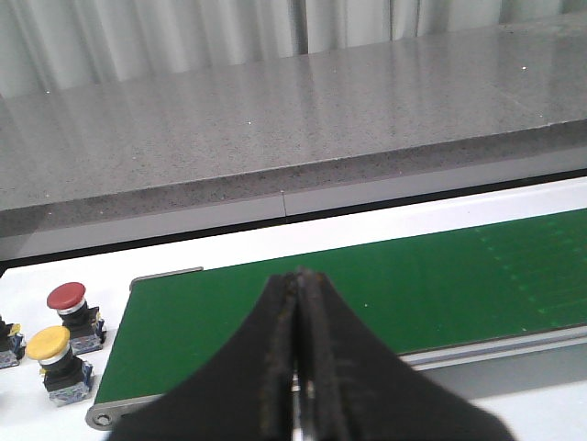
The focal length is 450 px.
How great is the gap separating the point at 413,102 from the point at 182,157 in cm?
38.8

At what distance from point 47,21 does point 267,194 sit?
0.795 metres

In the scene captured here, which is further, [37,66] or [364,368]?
[37,66]

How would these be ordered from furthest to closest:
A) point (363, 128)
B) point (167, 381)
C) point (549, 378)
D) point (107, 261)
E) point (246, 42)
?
point (246, 42), point (363, 128), point (107, 261), point (549, 378), point (167, 381)

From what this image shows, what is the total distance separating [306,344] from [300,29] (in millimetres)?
1107

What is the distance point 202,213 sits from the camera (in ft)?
2.140

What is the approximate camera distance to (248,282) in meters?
0.462

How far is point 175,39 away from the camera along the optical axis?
1.098 metres

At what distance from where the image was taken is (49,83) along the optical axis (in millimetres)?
1149

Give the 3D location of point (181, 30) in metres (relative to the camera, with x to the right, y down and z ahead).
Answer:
(-0.270, -0.407, 1.086)

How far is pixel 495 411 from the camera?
1.247 ft

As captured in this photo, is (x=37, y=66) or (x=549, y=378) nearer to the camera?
(x=549, y=378)

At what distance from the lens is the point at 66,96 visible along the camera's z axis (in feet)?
3.511

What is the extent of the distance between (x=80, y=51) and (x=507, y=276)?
1092mm

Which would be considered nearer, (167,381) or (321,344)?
(321,344)

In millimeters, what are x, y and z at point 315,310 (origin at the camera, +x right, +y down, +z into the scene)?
(4, 22, 89)

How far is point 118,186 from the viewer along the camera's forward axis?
2.064 ft

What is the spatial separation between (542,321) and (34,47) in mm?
1205

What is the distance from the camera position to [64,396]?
0.438 meters

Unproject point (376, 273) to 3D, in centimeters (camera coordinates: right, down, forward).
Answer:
(8.1, 7.1, 44.7)

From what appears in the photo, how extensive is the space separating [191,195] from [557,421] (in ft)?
1.568

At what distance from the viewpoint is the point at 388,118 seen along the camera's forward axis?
714 mm

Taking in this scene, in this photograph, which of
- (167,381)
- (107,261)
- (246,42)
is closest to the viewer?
(167,381)
